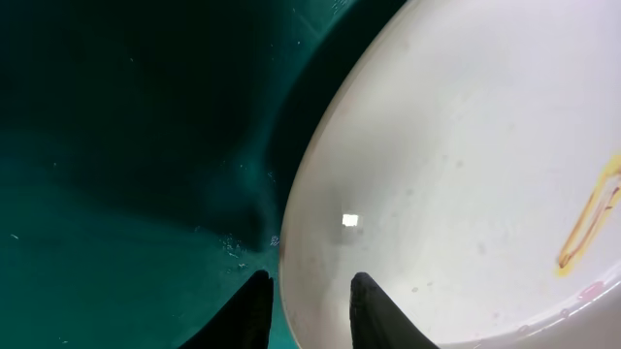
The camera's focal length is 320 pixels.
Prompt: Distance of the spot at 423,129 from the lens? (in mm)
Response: around 94 mm

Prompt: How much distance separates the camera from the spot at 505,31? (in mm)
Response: around 86 mm

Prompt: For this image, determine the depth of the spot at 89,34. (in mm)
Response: around 68 mm

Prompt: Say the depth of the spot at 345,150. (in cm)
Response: around 9.2 cm

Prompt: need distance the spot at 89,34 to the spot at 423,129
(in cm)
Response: around 8.8 cm

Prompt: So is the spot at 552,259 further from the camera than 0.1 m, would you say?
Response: yes

